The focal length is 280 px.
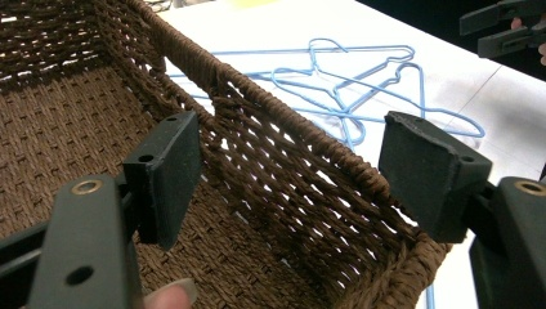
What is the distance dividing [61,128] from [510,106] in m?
0.571

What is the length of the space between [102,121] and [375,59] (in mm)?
395

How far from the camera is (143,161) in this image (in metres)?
0.077

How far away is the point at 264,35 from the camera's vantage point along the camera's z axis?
0.452m

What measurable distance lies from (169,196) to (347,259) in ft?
0.371

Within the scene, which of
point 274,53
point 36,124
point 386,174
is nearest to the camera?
point 386,174

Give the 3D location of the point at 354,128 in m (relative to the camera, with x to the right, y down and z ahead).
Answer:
(0.096, -0.031, 0.328)

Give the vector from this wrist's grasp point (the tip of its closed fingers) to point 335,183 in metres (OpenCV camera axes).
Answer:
(0.027, 0.019, 0.032)

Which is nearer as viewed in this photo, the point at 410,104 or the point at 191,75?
the point at 191,75

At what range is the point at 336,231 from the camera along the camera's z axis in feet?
0.495

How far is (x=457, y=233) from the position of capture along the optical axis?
0.080 meters

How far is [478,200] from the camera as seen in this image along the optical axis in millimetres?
72

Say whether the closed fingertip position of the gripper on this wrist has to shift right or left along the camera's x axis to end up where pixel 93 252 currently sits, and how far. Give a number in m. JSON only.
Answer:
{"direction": "left", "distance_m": 0.039}

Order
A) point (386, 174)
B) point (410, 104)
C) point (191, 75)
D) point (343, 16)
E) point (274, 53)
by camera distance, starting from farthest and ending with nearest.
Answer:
1. point (343, 16)
2. point (274, 53)
3. point (410, 104)
4. point (191, 75)
5. point (386, 174)

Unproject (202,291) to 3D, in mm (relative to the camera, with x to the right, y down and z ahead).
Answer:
(-47, 91, 186)

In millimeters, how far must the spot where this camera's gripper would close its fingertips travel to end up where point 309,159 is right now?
42

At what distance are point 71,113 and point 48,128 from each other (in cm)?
2.5

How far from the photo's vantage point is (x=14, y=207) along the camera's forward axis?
0.673ft

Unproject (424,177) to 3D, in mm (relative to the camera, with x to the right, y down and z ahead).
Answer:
(46, 7, 84)

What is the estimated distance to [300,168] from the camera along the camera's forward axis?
15.4 cm

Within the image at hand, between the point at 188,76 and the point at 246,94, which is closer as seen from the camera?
the point at 246,94

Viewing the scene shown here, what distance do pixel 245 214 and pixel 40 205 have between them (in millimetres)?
154

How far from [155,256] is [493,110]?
0.468m

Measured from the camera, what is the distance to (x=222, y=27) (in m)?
0.448

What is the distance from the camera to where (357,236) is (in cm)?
14.1

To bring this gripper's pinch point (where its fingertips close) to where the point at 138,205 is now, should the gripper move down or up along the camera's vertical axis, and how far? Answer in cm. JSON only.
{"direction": "down", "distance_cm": 1.9}

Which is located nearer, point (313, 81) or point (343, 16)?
point (313, 81)
